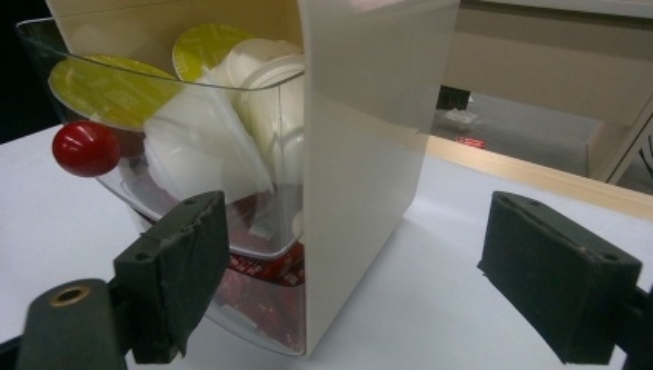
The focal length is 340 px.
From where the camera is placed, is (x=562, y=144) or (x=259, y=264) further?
(x=562, y=144)

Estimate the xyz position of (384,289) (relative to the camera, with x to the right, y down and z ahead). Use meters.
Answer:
(0.040, 0.071, 0.227)

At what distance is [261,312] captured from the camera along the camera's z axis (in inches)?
5.95

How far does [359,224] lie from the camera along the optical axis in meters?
0.165

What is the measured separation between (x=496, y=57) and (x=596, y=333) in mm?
1573

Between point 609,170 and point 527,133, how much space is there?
55.5 centimetres

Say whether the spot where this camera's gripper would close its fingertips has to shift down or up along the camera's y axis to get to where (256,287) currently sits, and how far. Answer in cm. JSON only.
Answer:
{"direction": "down", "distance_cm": 3.6}

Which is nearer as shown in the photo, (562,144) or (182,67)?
(182,67)

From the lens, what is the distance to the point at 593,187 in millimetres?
367

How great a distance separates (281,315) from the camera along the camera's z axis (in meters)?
0.149

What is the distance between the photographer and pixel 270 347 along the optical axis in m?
0.166

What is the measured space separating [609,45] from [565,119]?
980 millimetres

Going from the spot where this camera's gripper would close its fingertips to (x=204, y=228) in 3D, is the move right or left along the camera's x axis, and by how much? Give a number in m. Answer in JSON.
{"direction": "left", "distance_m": 0.037}

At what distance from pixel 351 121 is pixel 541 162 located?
1852 millimetres

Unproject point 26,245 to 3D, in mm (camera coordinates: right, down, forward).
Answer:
(-224, 46, 249)

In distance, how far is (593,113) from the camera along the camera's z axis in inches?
51.91

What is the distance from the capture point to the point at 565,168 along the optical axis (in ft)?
5.257

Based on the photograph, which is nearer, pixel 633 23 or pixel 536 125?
pixel 633 23

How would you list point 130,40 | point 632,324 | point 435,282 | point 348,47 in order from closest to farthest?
point 632,324
point 348,47
point 130,40
point 435,282

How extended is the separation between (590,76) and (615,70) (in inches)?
2.74

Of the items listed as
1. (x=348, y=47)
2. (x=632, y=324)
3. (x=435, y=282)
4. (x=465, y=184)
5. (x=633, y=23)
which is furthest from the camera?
(x=633, y=23)

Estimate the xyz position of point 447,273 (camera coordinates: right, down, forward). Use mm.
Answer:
(87, 63, 239)

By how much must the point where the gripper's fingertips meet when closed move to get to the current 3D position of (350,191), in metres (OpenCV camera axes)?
(0.001, -0.004, 0.025)

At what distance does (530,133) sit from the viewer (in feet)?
6.177

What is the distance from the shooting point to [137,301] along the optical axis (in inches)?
2.48

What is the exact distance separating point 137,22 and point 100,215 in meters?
0.183

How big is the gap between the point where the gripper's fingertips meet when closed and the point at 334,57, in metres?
0.047
